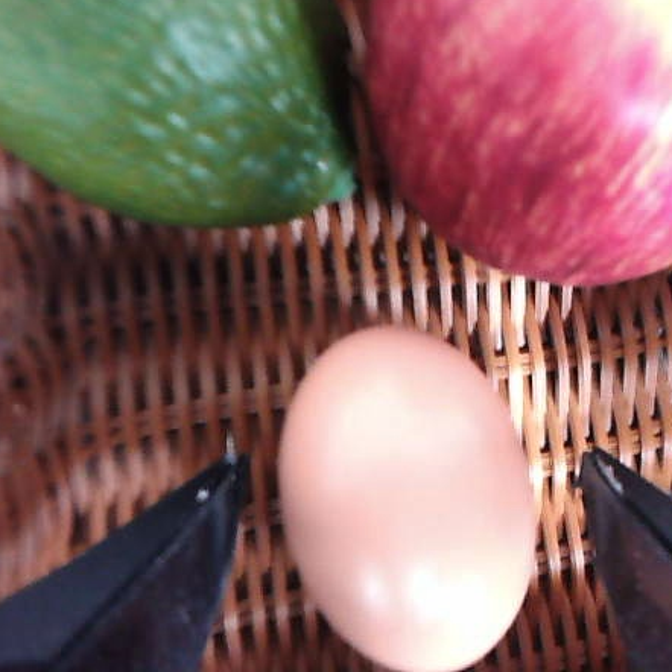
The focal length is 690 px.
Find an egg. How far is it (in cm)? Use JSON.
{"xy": [406, 496], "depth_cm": 10.7}
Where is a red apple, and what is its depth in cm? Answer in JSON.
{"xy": [589, 105], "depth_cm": 7.7}
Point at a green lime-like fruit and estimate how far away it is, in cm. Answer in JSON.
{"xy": [163, 78], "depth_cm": 9.0}
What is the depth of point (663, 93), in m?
0.076
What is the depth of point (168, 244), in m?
0.137
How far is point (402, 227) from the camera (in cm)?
14.3
